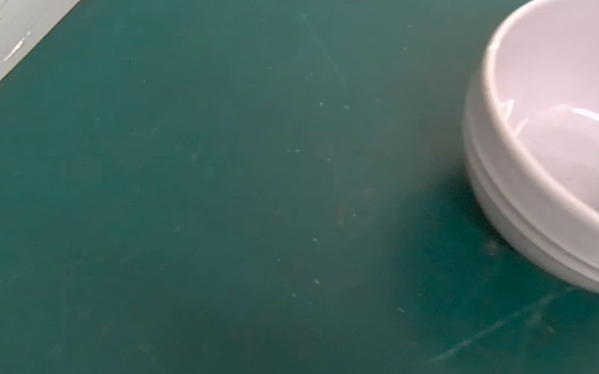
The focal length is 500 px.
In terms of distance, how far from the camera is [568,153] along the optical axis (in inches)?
9.36

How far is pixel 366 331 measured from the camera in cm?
19.9

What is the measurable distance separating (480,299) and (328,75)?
12.6 cm

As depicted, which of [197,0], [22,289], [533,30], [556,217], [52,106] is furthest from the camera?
[197,0]

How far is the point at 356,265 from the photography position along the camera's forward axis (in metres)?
0.21

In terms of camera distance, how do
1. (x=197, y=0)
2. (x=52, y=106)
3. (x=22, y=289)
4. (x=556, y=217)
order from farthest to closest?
(x=197, y=0), (x=52, y=106), (x=22, y=289), (x=556, y=217)

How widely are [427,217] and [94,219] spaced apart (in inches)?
5.74

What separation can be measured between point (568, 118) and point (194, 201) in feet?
0.54

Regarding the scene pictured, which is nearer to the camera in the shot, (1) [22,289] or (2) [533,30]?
(1) [22,289]

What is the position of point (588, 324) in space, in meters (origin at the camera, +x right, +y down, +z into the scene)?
(0.107, 0.050, 0.212)

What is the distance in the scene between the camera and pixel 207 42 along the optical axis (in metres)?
0.28

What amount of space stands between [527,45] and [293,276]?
0.12m

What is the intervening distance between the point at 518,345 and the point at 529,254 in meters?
0.04

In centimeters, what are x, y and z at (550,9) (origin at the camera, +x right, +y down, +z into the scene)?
(9.3, -6.3, 21.6)

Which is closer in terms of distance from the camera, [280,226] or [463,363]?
[463,363]

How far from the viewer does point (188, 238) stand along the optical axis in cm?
21.1

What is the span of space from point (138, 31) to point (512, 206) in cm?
20.7

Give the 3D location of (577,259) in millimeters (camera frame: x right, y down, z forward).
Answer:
(85, 22, 175)

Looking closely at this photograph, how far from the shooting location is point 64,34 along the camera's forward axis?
272mm

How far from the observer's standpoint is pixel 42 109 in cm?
24.1

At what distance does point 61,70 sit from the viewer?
256 mm

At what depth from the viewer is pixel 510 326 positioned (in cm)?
20.8

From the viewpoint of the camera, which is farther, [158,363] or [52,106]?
[52,106]
